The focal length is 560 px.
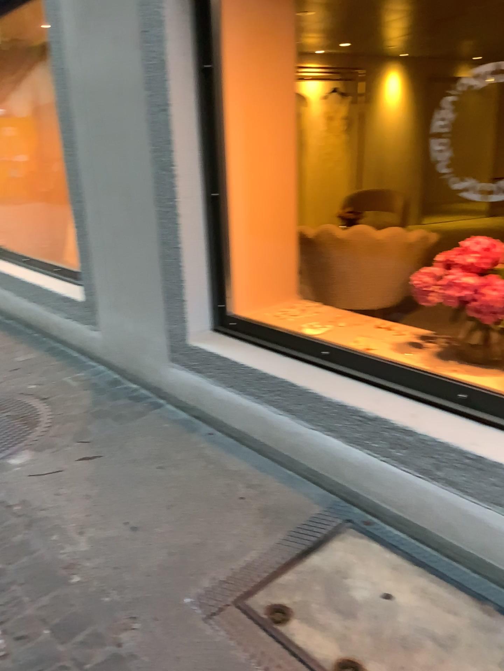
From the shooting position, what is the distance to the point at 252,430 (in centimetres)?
220

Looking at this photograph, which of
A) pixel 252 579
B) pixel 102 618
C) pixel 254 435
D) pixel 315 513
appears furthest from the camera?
pixel 254 435

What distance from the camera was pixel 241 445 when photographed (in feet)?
7.43

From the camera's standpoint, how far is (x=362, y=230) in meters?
3.20

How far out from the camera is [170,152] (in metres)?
2.24

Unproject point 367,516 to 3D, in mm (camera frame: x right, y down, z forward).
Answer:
(380, 615, 1824)

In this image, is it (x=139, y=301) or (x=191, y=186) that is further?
(x=139, y=301)

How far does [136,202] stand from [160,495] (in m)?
1.26

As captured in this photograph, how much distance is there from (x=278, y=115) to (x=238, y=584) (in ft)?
6.16

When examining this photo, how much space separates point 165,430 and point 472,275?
55.7 inches

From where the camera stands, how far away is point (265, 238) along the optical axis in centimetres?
255

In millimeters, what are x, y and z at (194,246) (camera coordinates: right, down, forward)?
(-238, -343, 2346)

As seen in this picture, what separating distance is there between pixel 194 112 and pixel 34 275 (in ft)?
6.59

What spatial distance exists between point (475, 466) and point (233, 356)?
3.38 feet

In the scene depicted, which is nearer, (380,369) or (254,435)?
(380,369)

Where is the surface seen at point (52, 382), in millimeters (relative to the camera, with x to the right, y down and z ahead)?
(-1050, 289, 2959)

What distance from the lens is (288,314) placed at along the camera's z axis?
2.48 m

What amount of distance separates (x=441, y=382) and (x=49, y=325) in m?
2.64

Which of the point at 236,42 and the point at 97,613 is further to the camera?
the point at 236,42

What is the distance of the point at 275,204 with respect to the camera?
2.54 meters

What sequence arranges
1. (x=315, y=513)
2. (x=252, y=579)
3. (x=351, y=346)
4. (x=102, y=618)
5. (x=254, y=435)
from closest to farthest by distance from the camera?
1. (x=102, y=618)
2. (x=252, y=579)
3. (x=315, y=513)
4. (x=351, y=346)
5. (x=254, y=435)

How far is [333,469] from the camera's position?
191 cm

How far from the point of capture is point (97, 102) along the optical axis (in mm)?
2500
